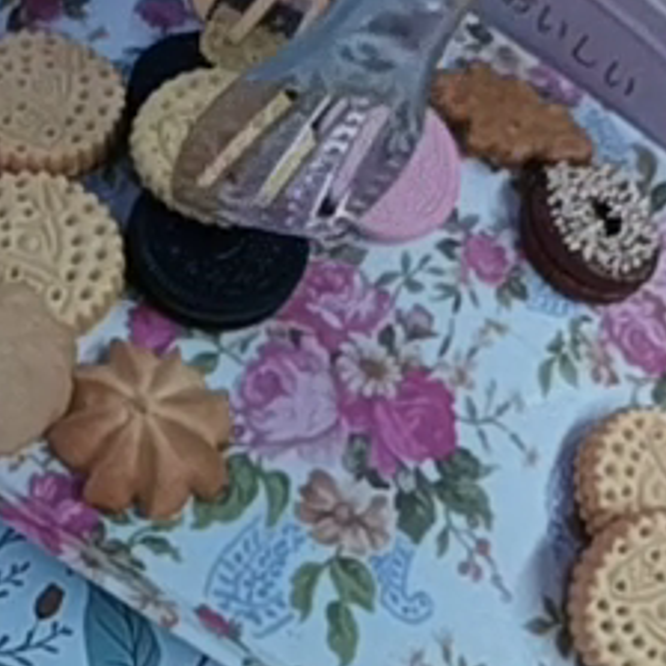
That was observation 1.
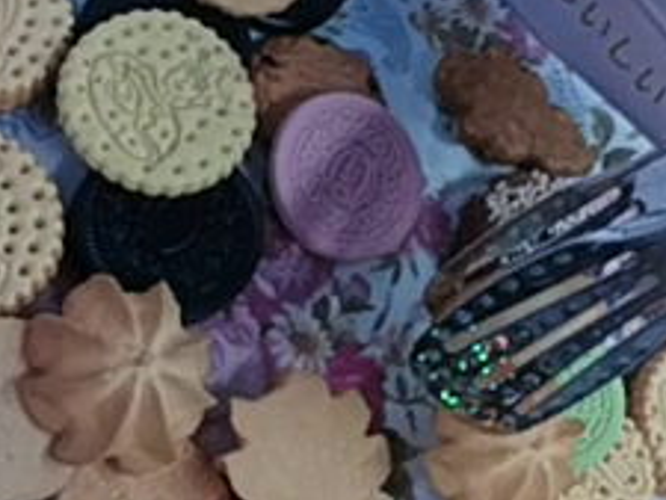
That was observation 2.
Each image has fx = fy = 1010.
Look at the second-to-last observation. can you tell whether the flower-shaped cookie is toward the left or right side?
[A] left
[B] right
A
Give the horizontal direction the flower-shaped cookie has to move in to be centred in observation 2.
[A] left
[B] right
B
